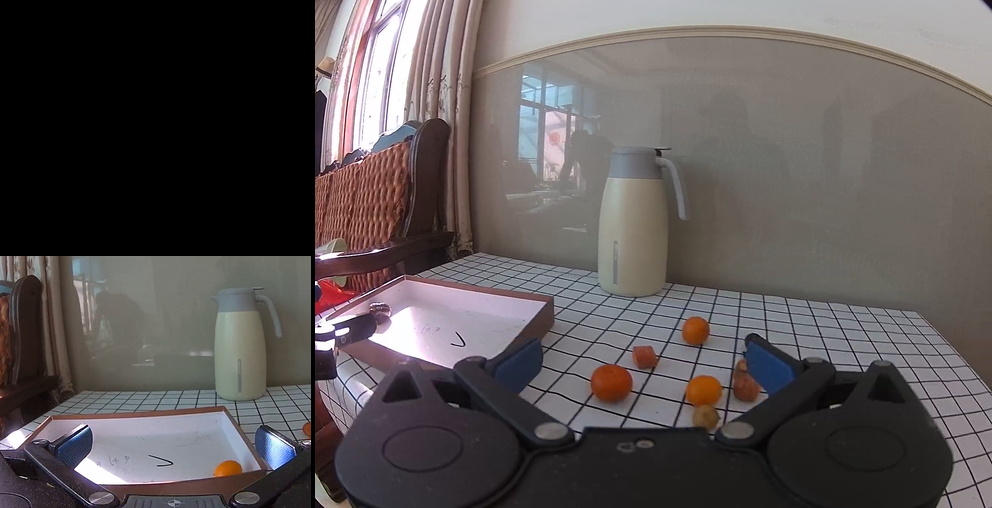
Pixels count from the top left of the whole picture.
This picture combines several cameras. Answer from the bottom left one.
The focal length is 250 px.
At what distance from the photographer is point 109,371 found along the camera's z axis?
0.80 metres

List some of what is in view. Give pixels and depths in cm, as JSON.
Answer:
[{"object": "shallow box", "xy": [142, 450], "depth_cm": 40.1}]

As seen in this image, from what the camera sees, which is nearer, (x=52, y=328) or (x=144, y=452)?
(x=144, y=452)

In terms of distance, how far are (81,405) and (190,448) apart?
38.3 centimetres

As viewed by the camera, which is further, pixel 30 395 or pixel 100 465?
pixel 30 395

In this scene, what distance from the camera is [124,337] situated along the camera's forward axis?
765 mm

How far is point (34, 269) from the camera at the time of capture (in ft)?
2.37

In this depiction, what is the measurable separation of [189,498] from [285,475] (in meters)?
0.03

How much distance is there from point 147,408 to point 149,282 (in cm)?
37.5

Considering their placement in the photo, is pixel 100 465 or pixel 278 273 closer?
pixel 100 465

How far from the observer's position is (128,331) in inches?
29.80

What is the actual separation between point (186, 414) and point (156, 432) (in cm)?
6.5

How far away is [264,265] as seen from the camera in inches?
23.80

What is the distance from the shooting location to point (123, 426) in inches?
17.76

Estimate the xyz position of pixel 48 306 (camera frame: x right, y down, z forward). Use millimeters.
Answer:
(-364, -247, 754)

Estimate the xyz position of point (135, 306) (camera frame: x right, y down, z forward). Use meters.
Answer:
(-0.062, -0.230, 0.733)

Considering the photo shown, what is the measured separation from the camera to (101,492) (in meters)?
0.07

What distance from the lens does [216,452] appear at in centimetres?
36.9
